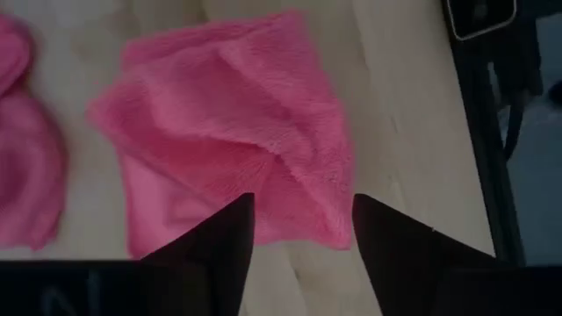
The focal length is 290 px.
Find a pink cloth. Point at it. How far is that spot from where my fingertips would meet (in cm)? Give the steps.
Where the fingertips would meet: pixel (309, 210), depth ~ 11.0 cm
Pink cloth: pixel (228, 158), depth ~ 17.3 cm
Forward = object depth - fingertip depth = 17.3 - 11.0 = 6.3 cm
Right of the fingertips ~ -4.3 cm
Down from the fingertips ~ -2.0 cm
Distance = sqrt(forward**2 + right**2 + down**2) = sqrt(6.3**2 + (-4.3)**2 + (-2.0)**2) = 7.9 cm
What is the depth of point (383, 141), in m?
0.196
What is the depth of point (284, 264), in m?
0.210
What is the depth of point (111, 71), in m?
0.183
